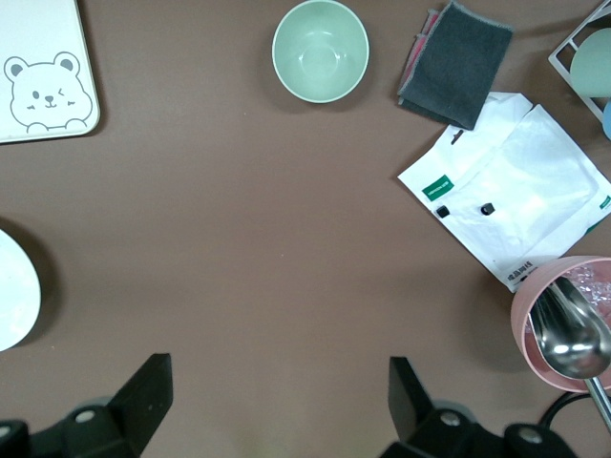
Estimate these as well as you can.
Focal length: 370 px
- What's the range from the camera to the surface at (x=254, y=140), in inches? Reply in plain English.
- From the lens, the surface at (x=254, y=140) is about 20.7 in away.
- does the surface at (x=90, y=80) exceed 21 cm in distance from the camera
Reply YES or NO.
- YES
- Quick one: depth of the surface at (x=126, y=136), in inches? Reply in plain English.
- Looking through the camera, the surface at (x=126, y=136) is about 20.7 in away.
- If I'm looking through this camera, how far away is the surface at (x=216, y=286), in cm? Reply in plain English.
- From the lens, the surface at (x=216, y=286) is about 57.5 cm away.
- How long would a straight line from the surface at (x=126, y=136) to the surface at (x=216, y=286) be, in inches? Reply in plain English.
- The vector from the surface at (x=126, y=136) to the surface at (x=216, y=286) has a length of 10.1 in.
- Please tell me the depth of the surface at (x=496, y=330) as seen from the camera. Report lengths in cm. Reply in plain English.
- The distance between the lens and the surface at (x=496, y=330) is 59.0 cm.
